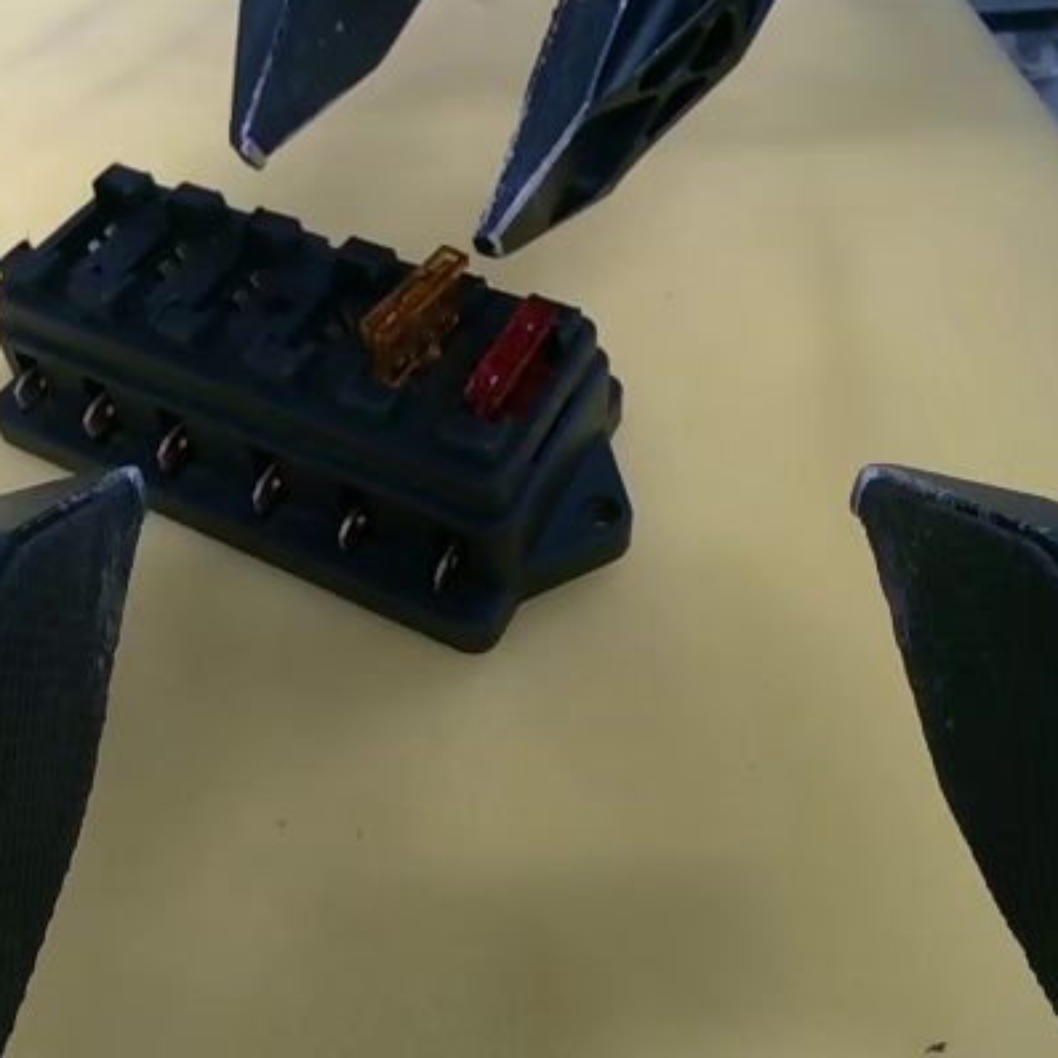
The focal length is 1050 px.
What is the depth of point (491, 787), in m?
0.133
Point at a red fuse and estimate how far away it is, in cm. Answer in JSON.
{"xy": [515, 366], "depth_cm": 13.7}
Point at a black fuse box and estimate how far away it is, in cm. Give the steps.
Pixel: (182, 331)
Edges: (13, 251), (629, 531)
Apparent size = √((629 − 13)² + (531 − 251)²) = 677 px
Real size ≈ 10.5 cm
Depth = focal length × real size ÷ apparent size = 1050 × 10.5 ÷ 677 = 16.3 cm
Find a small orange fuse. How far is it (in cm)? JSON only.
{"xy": [403, 331], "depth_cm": 14.0}
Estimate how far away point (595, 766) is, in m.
0.133
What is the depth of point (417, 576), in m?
0.147
